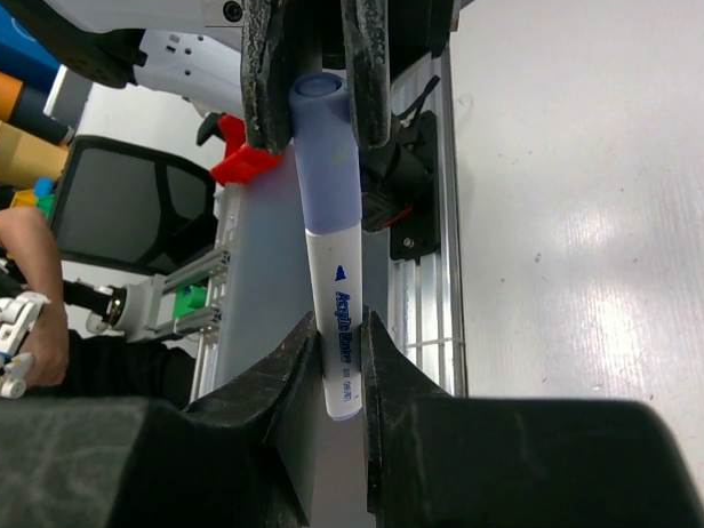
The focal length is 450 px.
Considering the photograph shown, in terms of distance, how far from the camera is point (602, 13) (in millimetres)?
455

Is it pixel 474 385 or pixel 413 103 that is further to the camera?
pixel 413 103

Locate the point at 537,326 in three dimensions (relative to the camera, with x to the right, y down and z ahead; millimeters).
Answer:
(170, 57, 409)

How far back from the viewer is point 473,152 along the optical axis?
526 millimetres

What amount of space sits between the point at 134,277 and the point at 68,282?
40.0 cm

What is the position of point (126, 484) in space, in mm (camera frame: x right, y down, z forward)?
(-16, 16, 32)

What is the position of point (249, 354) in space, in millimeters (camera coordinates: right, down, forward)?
(-167, 149, 739)

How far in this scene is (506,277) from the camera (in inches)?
17.59

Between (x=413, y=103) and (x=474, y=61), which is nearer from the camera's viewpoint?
(x=474, y=61)

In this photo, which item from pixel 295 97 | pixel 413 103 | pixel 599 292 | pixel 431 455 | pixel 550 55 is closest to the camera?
pixel 431 455

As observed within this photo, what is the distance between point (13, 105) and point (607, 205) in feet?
7.950

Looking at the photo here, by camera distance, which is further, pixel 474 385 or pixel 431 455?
pixel 474 385

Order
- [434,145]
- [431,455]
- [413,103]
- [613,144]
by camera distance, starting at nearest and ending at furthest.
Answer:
[431,455], [613,144], [434,145], [413,103]

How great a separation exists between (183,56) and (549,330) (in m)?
0.405

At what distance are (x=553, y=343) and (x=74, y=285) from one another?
991mm

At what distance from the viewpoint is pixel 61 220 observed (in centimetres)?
130.0

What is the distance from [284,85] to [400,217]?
49.2 cm

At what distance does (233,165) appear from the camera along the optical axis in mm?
858

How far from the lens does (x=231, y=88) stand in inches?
16.07

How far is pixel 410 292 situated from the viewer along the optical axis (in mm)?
528

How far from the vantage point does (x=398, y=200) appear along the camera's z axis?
540 mm

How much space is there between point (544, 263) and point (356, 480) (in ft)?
1.036

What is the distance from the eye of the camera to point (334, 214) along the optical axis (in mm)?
93
